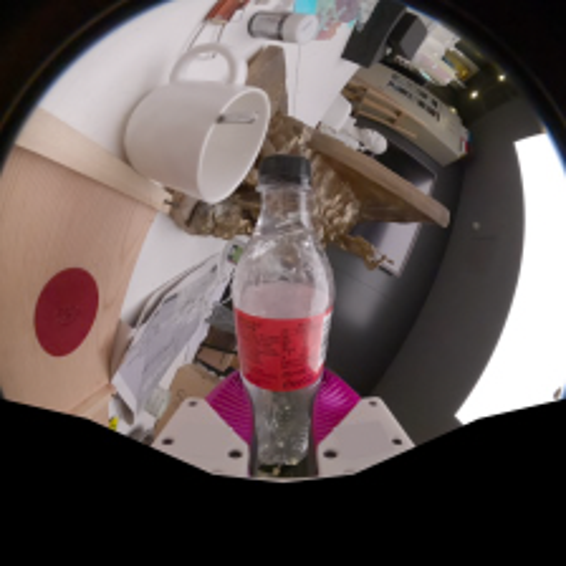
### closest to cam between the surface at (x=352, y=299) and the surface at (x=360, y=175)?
the surface at (x=360, y=175)

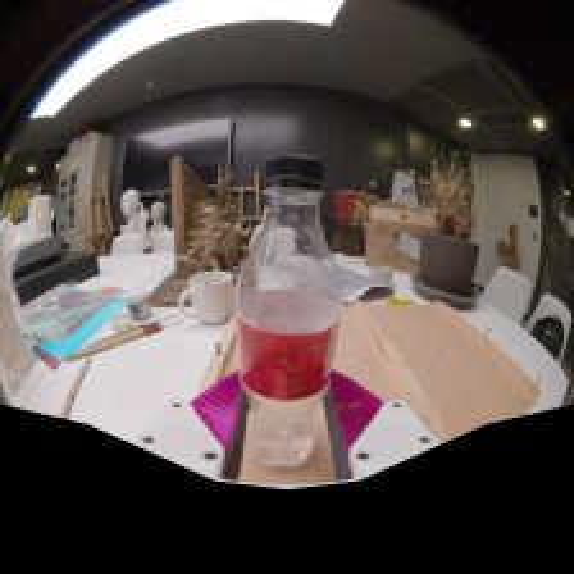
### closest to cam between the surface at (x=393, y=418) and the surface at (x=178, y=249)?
the surface at (x=393, y=418)

